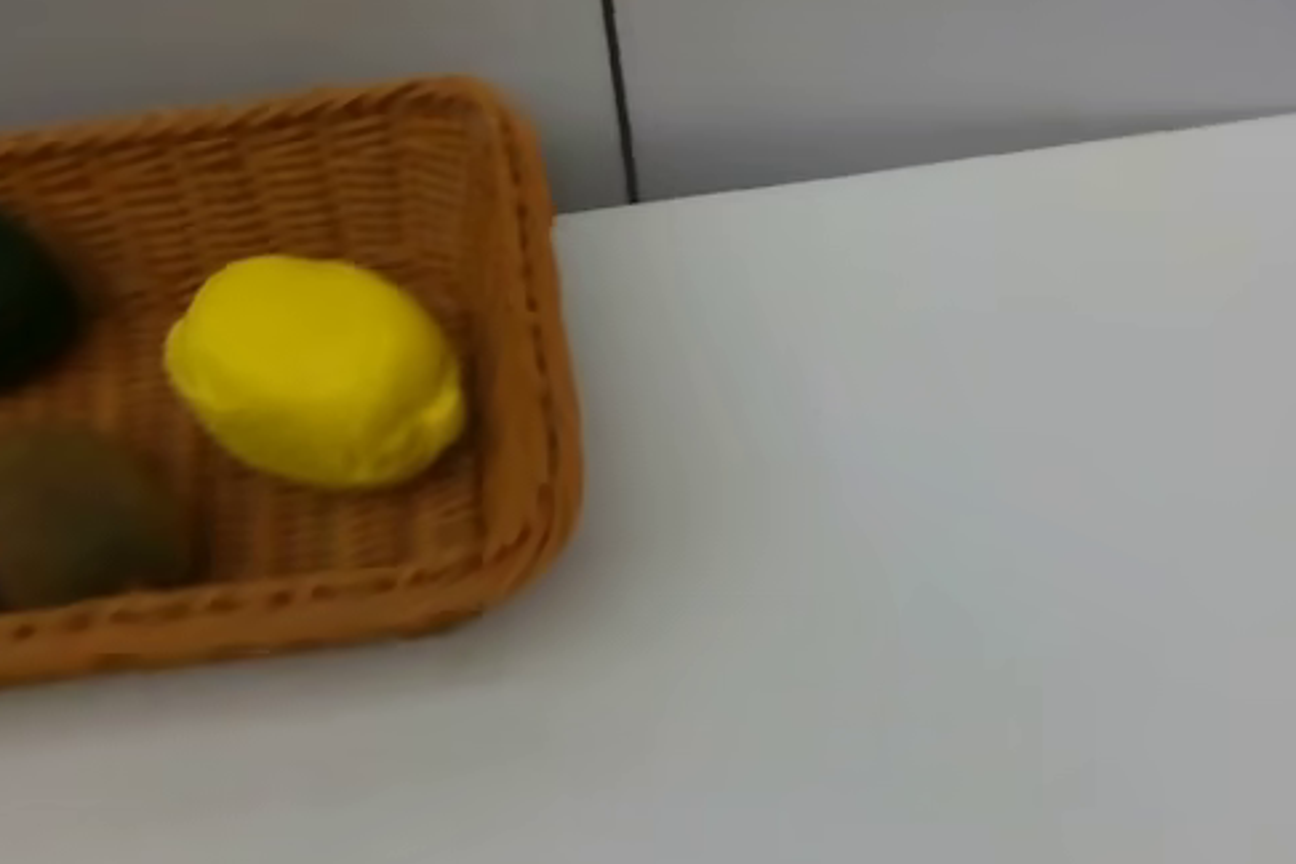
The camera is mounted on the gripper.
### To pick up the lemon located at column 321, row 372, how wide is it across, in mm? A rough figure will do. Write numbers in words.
eighty-one millimetres

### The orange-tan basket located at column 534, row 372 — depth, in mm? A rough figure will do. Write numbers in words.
four hundred forty-four millimetres

